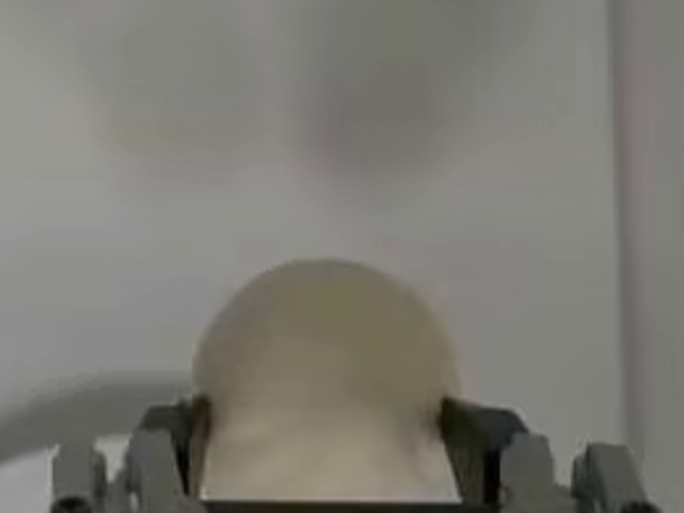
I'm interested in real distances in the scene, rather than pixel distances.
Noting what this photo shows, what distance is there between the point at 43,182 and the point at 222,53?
10.7cm

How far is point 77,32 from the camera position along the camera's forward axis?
0.40 meters

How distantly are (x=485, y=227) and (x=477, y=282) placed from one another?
2.9 centimetres

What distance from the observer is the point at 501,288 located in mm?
453

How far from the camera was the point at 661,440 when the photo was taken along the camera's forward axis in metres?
0.46

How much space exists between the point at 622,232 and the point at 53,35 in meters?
0.31

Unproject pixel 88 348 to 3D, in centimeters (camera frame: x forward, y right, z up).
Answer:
(38.3, -11.4, -4.1)

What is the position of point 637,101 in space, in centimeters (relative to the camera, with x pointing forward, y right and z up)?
(48.9, 16.3, 8.6)

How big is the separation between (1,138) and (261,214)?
0.12 m

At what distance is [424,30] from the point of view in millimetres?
458

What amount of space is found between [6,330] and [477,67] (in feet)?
0.89

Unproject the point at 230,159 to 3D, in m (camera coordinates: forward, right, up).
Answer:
(0.415, -0.055, 0.047)

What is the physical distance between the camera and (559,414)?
45.5 cm

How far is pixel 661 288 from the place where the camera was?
18.60 inches

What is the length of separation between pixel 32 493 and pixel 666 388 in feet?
1.04

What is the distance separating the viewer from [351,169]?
43.5cm

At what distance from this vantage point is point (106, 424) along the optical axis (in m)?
0.38

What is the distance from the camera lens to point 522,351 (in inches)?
17.84
